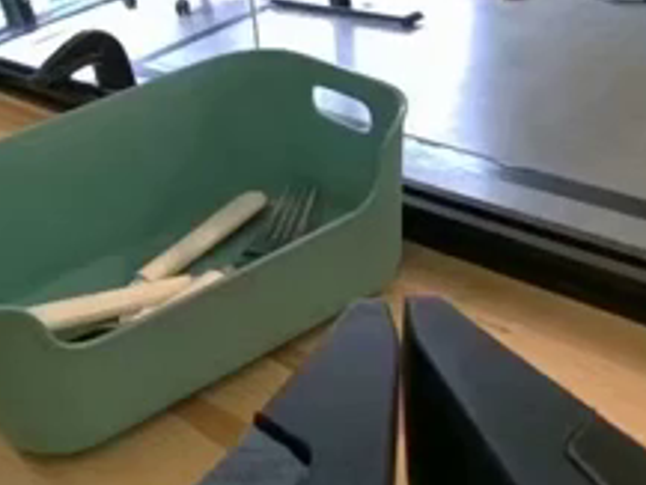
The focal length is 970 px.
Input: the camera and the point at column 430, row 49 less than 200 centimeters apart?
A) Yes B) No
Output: B
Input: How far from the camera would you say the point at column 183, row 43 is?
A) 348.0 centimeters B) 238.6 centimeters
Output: A
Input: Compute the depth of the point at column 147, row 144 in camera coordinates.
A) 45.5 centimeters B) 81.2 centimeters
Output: A
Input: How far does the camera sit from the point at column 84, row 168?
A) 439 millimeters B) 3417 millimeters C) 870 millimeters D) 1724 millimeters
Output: A
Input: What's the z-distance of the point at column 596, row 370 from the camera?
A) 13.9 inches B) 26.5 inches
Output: A
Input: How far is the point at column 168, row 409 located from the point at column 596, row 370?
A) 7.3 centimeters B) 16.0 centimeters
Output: B
